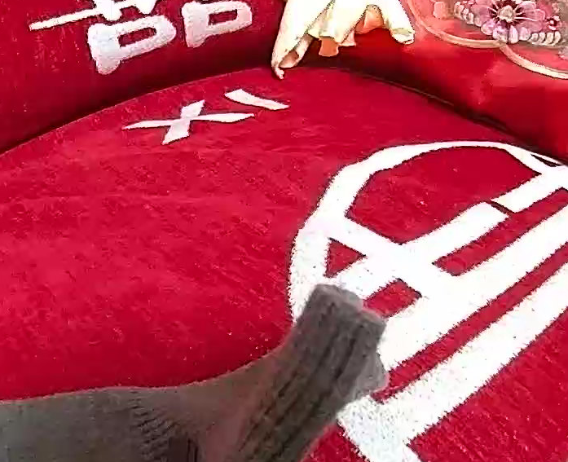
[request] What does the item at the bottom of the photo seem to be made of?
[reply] Ribbed knit fabric
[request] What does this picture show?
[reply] It shows a red fabric surface with bold white designs, with a grey ribbed knit item in the foreground and a cream-coloured item near the top.
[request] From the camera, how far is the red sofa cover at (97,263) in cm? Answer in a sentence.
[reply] The z-distance from the camera to the red sofa cover at (97,263) is 20.2 centimeters.
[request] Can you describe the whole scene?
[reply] A red, plush-looking fabric covers most of the view, decorated with white Chinese-style characters, the letters "XI" and a large curved white design. A grey knit item reaches in from the bottom, while a cream-coloured item rests near the top. In the top right corner is shiny red fabric with a pink floral decoration.
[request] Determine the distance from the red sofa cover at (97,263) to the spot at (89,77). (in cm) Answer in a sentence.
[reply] Going straight from the red sofa cover at (97,263) to the spot at (89,77) covers 17.6 centimeters.
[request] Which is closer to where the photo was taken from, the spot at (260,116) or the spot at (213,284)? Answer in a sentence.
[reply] For the spot at (260,116) versus the spot at (213,284), closer to the camera is the spot at (213,284).
